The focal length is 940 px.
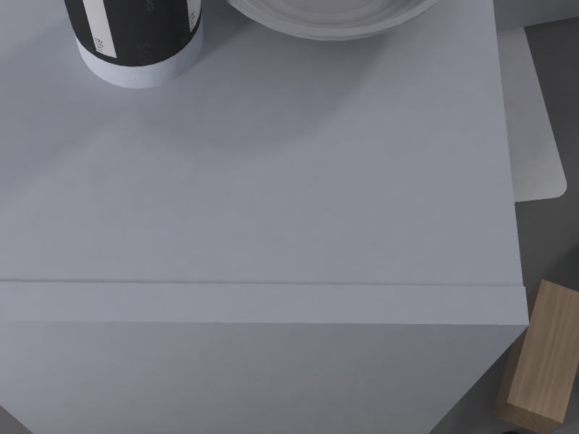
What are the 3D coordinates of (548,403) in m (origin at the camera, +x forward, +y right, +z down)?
(0.579, 0.159, 0.115)

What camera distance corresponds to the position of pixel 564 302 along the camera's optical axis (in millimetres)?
605

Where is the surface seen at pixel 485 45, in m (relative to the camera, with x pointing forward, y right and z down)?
(0.362, 0.076, -0.066)

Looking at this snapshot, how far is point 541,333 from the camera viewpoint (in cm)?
59.6

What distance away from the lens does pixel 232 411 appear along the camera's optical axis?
44.8 centimetres

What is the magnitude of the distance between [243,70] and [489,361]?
14.5cm

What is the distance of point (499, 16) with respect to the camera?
71.1cm

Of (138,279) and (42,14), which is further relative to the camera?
(42,14)

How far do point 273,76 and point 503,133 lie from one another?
88mm

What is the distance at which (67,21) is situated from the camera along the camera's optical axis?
36.0 cm

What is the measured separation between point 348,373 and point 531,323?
255 millimetres

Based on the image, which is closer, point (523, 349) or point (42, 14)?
point (42, 14)

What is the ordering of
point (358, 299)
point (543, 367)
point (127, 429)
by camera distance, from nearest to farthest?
point (358, 299), point (127, 429), point (543, 367)

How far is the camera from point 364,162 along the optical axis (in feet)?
1.117

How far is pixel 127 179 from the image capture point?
0.335 m

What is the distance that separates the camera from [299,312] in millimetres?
317

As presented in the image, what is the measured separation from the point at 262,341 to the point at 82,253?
7.0cm
